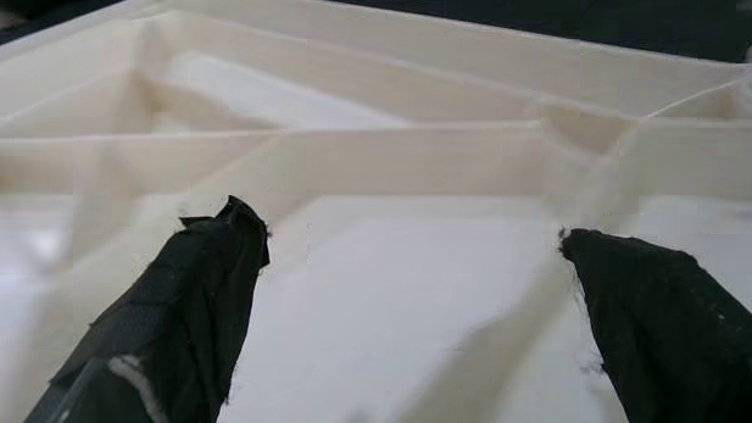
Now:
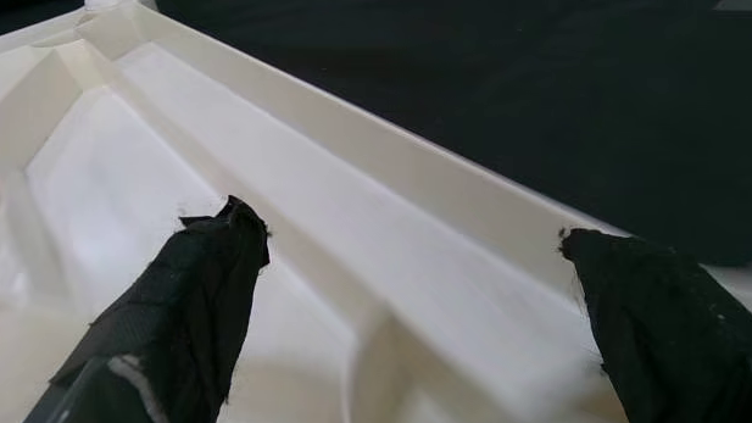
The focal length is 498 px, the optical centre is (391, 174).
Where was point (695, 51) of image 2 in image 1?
[707, 43]
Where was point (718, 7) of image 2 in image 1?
[732, 7]
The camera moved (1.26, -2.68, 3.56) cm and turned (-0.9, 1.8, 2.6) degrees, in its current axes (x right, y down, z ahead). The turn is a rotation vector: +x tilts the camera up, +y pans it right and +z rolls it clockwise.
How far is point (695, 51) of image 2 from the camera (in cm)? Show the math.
Match in image 1: (707, 43)
Lens distortion: small
Corrected for the turn = (707, 43) rotated by (0.9, -1.8, -2.6) degrees = (681, 23)
Shift in y = 23 - 51 = -28 px
Pixels from centre = 23 - 174 = -151 px
Depth = (focal length * move down - pixels from centre * move ahead) / shift = (498 * (-2.68) - (-151) * 3.56) / (-28) = (-1334.64 - (-537.56)) / (-28) = -797.08 / (-28) = 28.5 cm
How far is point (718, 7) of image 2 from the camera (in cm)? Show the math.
Match in image 1: (732, 7)
Lens distortion: small
Corrected for the turn = (732, 7) rotated by (0.9, -1.8, -2.6) degrees = (703, -13)
Shift in y = -13 - 7 = -20 px
Pixels from centre = -13 - 174 = -187 px
Depth = (focal length * move down - pixels from centre * move ahead) / shift = (498 * (-2.68) - (-187) * 3.56) / (-20) = (-1334.64 - (-665.72)) / (-20) = -668.92 / (-20) = 33.4 cm
